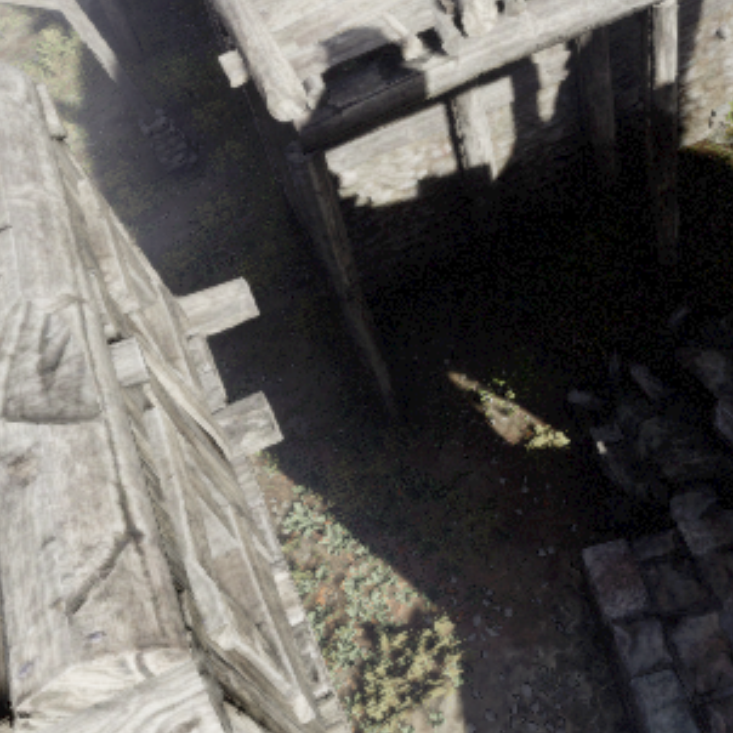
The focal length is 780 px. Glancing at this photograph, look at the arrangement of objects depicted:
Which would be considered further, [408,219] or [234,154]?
[234,154]

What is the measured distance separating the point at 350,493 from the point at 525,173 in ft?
18.6

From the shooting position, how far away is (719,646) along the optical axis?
833 cm

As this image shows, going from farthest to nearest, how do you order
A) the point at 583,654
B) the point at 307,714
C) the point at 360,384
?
the point at 360,384 → the point at 583,654 → the point at 307,714

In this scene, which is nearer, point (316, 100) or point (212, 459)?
point (212, 459)

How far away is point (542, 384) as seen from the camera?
11519 mm

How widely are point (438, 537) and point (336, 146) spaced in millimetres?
5570

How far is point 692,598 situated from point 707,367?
2948 mm

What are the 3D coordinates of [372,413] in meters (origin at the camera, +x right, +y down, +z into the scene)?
(0.15, 0.66, 12.20)

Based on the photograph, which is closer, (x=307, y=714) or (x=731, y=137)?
(x=307, y=714)

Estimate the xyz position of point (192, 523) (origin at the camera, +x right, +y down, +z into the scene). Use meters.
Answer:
(-0.81, 0.72, 3.95)

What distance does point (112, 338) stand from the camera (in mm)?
4294

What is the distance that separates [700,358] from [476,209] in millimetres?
4124

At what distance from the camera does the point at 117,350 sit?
4113 millimetres

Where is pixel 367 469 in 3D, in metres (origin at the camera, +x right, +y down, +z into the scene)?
(0.08, 1.41, 11.48)

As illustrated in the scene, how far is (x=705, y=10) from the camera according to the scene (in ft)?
35.9

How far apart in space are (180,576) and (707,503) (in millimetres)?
7516

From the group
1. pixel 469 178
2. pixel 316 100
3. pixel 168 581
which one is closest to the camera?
pixel 168 581

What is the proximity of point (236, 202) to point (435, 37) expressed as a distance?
8239mm

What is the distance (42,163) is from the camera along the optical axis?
181 inches

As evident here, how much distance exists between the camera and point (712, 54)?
38.2 feet

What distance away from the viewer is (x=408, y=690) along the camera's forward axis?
9.96m

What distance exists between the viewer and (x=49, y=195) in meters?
4.37
